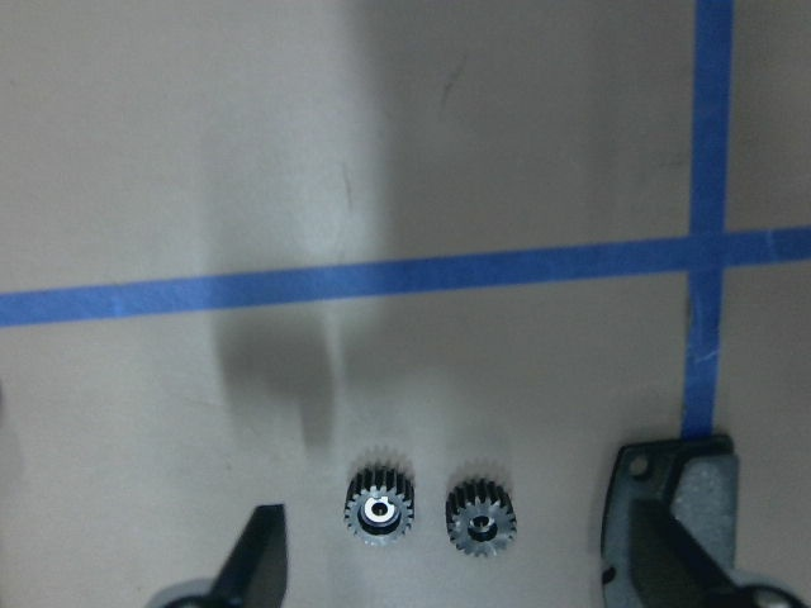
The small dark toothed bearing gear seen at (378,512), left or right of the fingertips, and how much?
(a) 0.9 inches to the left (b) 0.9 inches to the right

(a)

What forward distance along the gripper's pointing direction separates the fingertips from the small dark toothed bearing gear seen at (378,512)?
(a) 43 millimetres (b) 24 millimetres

(b)

